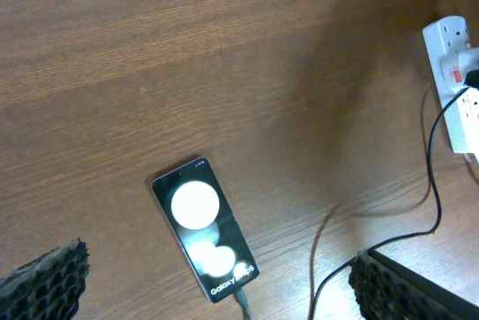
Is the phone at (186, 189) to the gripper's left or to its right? left
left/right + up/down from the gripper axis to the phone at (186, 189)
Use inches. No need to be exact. left by 2; down by 4
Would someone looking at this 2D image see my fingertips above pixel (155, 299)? yes
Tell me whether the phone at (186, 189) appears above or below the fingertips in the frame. above
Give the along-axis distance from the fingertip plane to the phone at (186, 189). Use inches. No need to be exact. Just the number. 8
